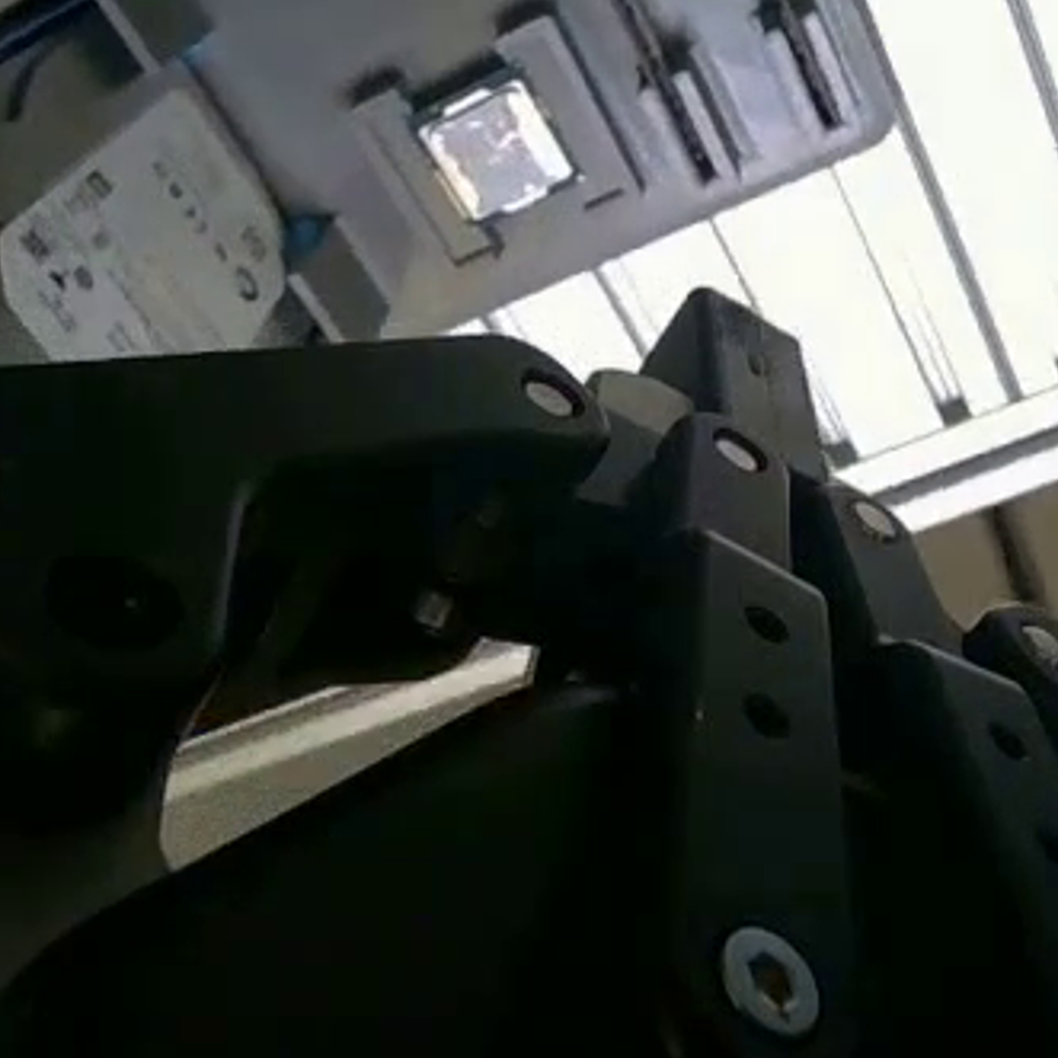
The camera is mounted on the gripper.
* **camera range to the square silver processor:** 34.7 cm
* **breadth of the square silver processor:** 3.5 cm
